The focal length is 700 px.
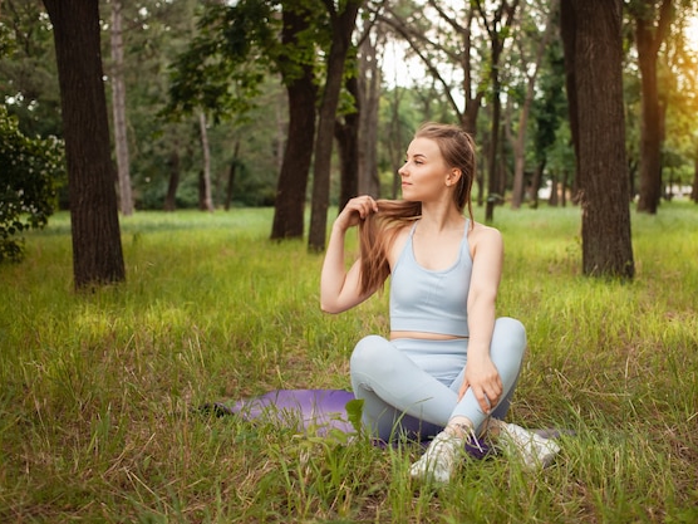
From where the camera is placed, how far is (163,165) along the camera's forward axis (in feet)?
150

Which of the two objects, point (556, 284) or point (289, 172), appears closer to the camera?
point (556, 284)

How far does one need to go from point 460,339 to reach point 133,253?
28.4ft

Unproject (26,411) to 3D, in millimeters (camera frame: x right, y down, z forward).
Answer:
(-1693, 785, 3709)

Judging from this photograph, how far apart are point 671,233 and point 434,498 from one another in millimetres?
12751

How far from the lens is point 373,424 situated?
3341mm

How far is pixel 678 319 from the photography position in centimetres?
576

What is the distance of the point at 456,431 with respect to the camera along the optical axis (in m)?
2.91

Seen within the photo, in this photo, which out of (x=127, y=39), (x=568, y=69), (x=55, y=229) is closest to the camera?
(x=568, y=69)

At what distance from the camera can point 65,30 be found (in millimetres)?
7044

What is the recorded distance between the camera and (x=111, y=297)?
661 cm

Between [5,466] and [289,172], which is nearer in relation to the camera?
[5,466]

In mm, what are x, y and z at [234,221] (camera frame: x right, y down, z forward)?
(-3840, -1344, 23503)

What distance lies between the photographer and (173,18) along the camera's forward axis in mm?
24359

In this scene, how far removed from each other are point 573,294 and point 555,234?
8.91 metres

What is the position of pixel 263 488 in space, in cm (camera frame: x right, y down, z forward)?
(-34, 89, 278)

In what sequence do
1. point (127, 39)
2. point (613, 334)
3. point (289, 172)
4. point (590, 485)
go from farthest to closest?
point (127, 39)
point (289, 172)
point (613, 334)
point (590, 485)

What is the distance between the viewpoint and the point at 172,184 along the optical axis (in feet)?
136

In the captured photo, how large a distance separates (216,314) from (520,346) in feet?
11.2

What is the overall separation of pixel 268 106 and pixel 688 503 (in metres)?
41.6

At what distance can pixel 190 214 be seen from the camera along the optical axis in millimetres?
32438

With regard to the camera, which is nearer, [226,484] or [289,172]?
[226,484]

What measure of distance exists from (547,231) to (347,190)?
471cm
